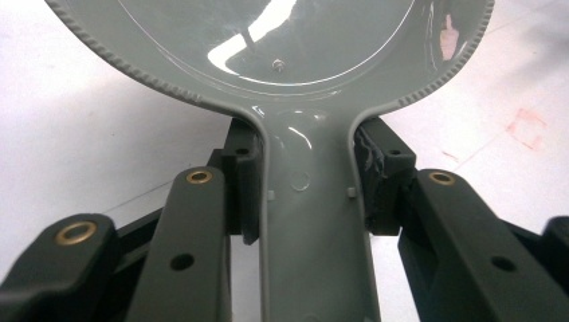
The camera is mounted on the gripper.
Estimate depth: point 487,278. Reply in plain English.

I'd estimate 4.9cm.

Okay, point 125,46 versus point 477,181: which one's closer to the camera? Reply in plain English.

Point 125,46, by the look of it.

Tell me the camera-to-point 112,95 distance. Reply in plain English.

19.5cm, roughly.

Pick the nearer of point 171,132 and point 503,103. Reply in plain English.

Should be point 171,132.

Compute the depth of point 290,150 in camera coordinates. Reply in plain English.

It's roughly 9.6cm from the lens.

